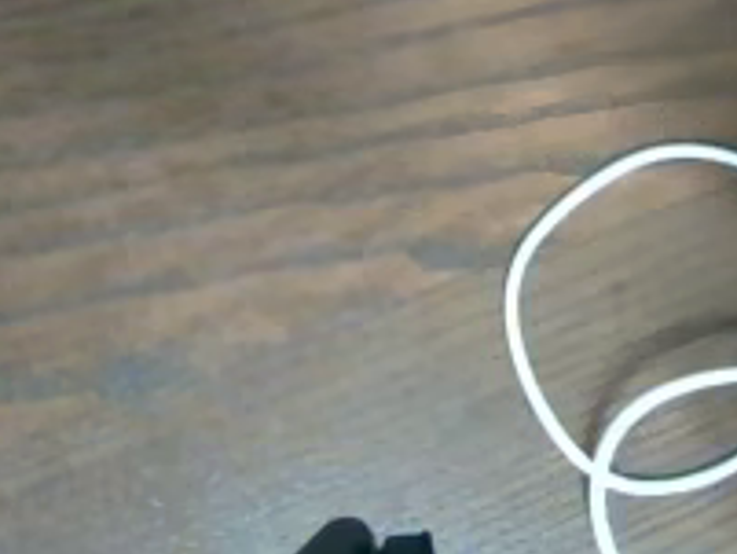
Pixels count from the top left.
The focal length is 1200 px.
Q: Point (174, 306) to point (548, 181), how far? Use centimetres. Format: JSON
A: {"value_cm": 9.8}
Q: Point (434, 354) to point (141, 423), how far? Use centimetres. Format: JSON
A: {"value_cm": 6.9}
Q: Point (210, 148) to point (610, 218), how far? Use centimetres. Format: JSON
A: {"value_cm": 10.3}
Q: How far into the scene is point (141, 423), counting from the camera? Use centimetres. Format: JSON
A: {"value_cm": 29.0}
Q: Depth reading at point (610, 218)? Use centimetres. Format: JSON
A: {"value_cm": 31.1}
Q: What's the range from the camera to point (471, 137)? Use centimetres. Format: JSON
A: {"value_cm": 31.0}
